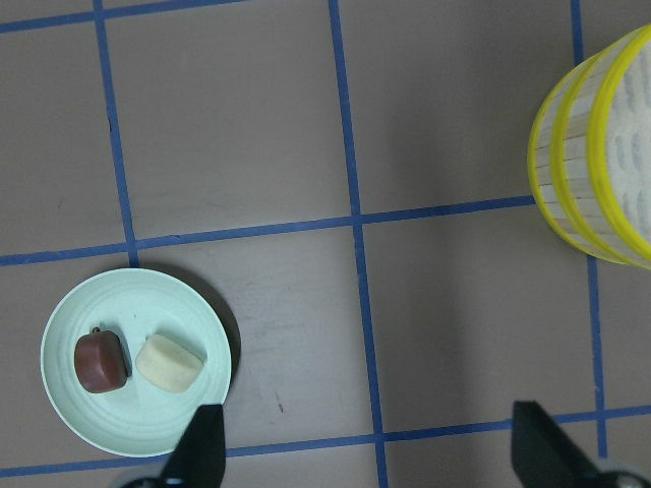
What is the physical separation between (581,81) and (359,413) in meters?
0.387

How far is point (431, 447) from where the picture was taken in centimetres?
51.4

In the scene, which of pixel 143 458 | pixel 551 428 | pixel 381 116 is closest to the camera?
pixel 551 428

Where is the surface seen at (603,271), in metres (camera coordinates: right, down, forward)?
(0.288, 0.030, 0.495)

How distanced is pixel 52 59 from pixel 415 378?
1.677ft

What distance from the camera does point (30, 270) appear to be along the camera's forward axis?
50.8cm

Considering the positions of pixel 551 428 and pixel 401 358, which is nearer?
pixel 551 428

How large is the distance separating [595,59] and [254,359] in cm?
43.7

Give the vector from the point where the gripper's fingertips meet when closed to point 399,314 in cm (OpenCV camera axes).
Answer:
(6.2, 1.8, 34.3)

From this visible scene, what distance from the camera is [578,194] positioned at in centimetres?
38.8

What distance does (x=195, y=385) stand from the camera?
0.510 m

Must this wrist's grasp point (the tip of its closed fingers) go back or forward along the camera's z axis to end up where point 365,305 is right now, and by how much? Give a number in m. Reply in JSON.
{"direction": "forward", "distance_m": 0.343}

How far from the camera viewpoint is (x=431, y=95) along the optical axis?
19.08 inches

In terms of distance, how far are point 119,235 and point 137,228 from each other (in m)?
0.021

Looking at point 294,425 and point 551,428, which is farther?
point 294,425

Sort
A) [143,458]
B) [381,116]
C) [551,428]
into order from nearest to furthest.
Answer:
[551,428] < [381,116] < [143,458]

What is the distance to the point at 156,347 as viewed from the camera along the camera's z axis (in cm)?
47.9

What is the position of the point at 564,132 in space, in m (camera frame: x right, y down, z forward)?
(0.198, -0.093, 0.397)

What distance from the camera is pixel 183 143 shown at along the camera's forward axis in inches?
19.43

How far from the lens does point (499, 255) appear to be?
0.496m

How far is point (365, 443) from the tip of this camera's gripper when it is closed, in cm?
39.1

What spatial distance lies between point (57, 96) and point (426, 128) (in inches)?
15.27

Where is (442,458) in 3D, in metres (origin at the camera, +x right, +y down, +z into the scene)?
(0.124, 0.236, 0.515)

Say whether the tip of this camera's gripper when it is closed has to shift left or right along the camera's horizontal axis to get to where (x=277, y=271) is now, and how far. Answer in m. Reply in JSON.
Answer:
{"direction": "left", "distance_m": 0.068}

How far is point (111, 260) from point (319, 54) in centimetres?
31.0

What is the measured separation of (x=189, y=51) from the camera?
486 mm

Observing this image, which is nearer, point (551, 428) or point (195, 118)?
point (551, 428)
